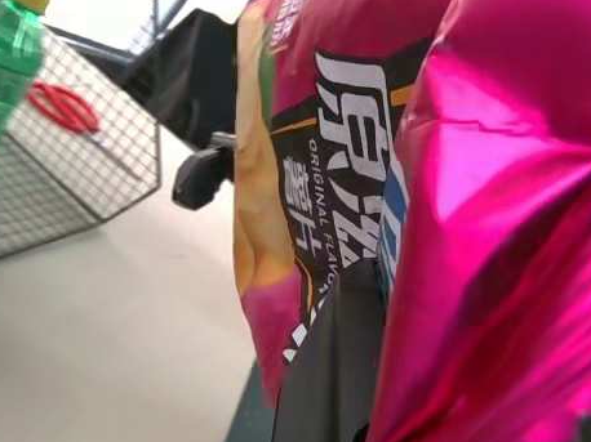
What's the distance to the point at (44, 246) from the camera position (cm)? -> Approximately 43.2 cm.
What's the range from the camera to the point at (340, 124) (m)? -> Approximately 0.106 m.
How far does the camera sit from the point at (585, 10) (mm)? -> Approximately 61 mm.
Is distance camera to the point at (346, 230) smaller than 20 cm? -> Yes.
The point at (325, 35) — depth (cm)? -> Approximately 10.4 cm.
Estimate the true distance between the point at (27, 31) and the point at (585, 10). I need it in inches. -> Approximately 17.2 in.
